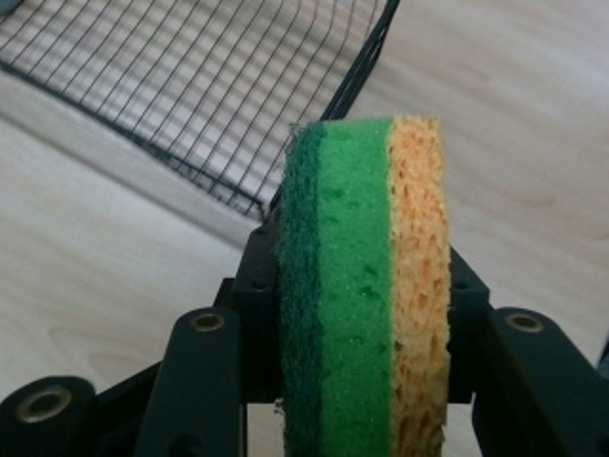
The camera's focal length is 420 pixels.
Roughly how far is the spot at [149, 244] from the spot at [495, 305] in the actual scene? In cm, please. 21
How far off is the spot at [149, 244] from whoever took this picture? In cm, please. 25
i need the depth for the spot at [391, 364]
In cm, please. 6
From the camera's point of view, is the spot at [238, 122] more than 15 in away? no
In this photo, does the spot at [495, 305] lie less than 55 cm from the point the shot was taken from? yes
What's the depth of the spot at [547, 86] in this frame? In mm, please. 283
